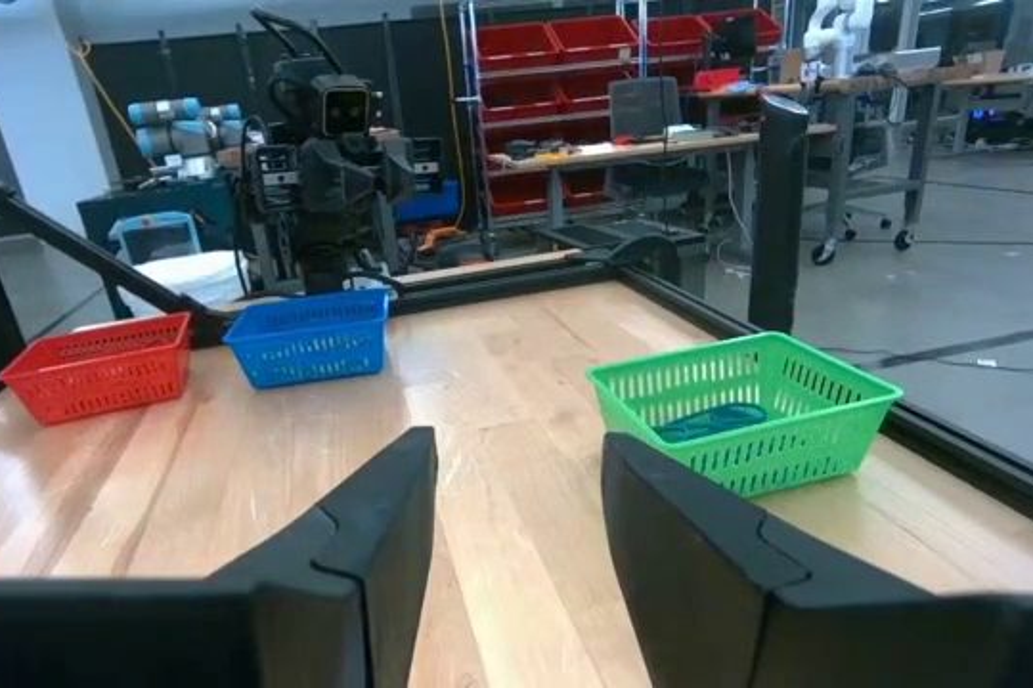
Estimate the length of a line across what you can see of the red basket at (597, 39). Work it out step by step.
True size ≈ 50.7 cm
Edge pixels: (558, 42), (634, 35)
Size in pixels = √((634 - 558)² + (42 - 35)²) = 76 px
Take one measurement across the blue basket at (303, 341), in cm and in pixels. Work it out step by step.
True size ≈ 13.9 cm
Edge pixels: (231, 350), (383, 329)
Size in pixels = √((383 - 231)² + (350 - 329)²) = 153 px
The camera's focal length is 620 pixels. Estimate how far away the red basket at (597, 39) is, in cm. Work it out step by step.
Distance from the camera = focal length × true size / size in pixels = 620 × 50.7 / 76 = 413.6 cm
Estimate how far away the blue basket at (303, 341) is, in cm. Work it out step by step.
Distance from the camera = focal length × true size / size in pixels = 620 × 13.9 / 153 = 56.3 cm
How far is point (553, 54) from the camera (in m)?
3.845
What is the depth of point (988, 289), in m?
2.864
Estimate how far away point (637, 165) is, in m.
3.672
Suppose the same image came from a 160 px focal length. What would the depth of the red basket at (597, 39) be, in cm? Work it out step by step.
Distance from the camera = focal length × true size / size in pixels = 160 × 50.7 / 76 = 106.7 cm
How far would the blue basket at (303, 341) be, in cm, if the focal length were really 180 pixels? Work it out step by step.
Distance from the camera = focal length × true size / size in pixels = 180 × 13.9 / 153 = 16.4 cm
